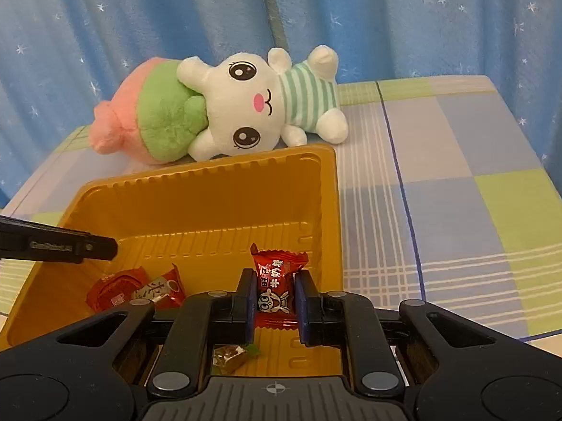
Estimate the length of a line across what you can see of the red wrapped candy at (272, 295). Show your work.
Actual size ≈ 3.3 cm
Edge pixels: (267, 328), (280, 249)
Apparent size = √((280 - 267)² + (328 - 249)²) = 80 px
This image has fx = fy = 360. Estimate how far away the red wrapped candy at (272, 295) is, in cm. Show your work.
Depth = focal length · actual size / apparent size = 360 · 3.3 / 80 = 14.8 cm
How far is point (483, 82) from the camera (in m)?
0.442
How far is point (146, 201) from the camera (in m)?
0.348
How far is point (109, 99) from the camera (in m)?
0.687
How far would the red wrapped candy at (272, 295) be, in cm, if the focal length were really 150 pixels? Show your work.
Depth = focal length · actual size / apparent size = 150 · 3.3 / 80 = 6.2 cm
